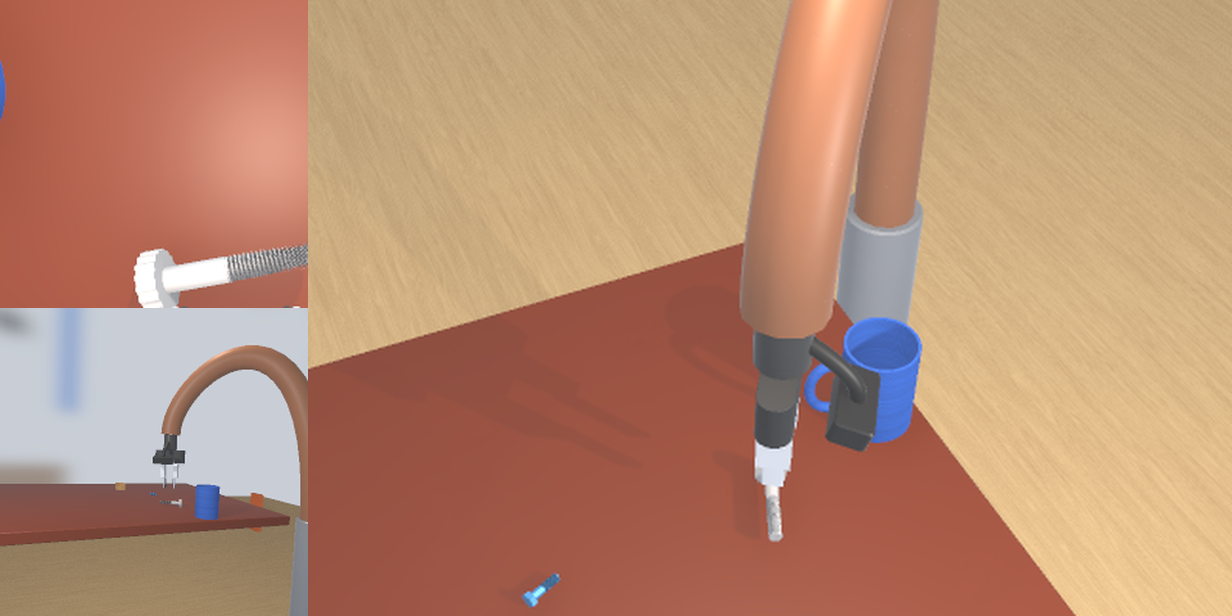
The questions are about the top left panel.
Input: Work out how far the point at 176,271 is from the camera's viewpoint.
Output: 14.7 centimeters
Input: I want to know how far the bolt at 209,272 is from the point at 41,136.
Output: 9.5 centimeters
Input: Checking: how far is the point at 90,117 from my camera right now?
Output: 17.3 centimeters
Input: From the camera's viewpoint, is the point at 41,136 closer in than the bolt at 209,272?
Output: nope
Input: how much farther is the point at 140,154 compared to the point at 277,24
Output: 2.2 centimeters
